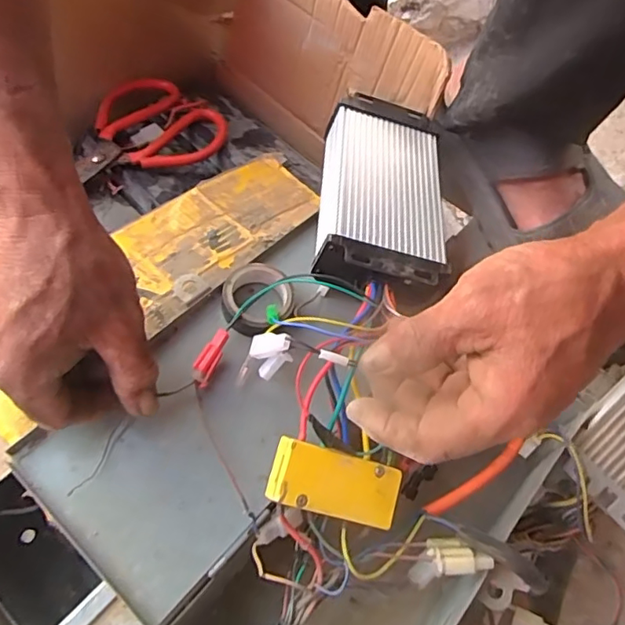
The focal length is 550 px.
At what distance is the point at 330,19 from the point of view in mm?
471

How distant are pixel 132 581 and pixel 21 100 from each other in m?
0.255

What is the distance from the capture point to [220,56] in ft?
1.949

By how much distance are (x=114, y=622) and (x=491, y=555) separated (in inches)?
8.59

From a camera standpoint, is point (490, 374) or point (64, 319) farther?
point (64, 319)

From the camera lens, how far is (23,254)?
25.9cm

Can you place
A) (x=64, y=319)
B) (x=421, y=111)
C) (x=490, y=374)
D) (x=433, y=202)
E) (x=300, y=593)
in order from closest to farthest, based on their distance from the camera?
(x=490, y=374)
(x=64, y=319)
(x=300, y=593)
(x=433, y=202)
(x=421, y=111)

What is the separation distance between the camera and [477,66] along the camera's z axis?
0.414 m

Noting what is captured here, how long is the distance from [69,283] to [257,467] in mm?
160

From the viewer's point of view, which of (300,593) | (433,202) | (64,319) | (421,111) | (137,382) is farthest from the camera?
(421,111)

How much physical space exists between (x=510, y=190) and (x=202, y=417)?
0.309m

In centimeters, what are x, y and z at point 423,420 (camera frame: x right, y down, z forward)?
(5.2, 5.0, 25.9)

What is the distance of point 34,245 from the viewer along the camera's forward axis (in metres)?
0.260

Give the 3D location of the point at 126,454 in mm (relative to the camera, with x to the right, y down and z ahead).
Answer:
(-110, 83, 332)

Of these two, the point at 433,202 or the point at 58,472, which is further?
the point at 433,202

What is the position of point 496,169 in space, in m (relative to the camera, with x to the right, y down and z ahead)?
(0.154, -0.120, 0.458)

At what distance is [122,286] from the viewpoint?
284 mm

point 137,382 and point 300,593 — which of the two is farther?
point 300,593

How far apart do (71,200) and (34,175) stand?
0.064 ft

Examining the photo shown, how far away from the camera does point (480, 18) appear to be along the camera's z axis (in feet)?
3.463

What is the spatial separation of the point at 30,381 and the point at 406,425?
18.2 centimetres

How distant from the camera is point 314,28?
488 mm

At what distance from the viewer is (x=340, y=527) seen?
0.343m
